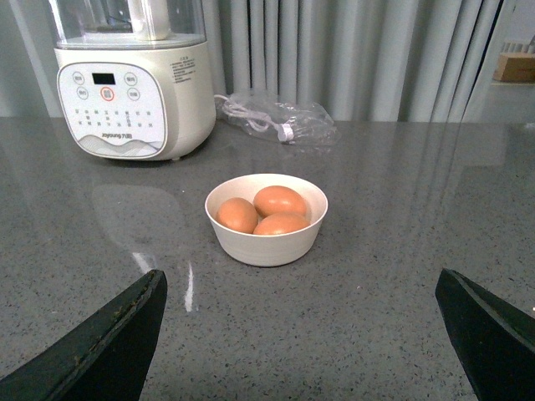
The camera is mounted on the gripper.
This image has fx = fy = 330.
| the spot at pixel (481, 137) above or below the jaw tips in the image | above |
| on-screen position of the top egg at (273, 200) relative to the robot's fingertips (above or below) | above |
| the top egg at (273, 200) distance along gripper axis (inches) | 9 |
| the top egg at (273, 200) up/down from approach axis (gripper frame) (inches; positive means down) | 4 |
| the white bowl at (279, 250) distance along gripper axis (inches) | 6 |
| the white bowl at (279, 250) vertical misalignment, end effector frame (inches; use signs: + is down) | 4 |
